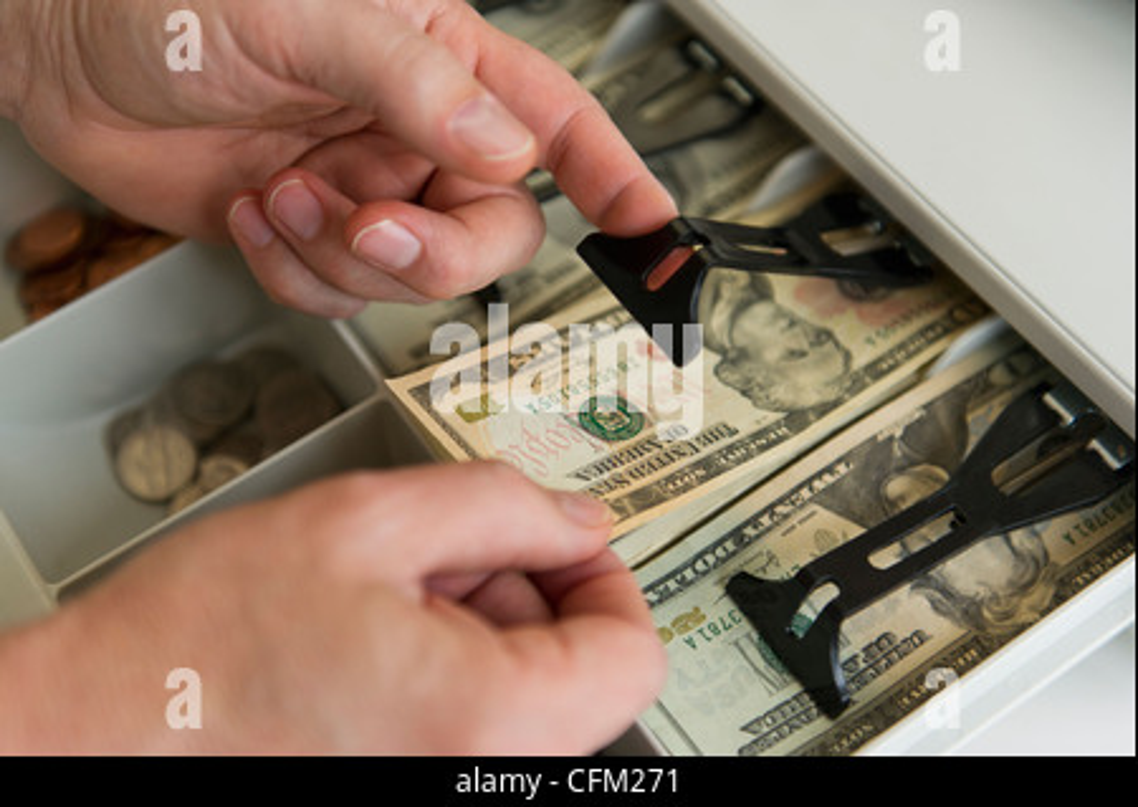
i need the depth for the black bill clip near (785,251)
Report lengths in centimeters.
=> About 40.3 cm.
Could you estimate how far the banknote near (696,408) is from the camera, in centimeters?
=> About 40.4 cm.
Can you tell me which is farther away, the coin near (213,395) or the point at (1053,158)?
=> The coin near (213,395).
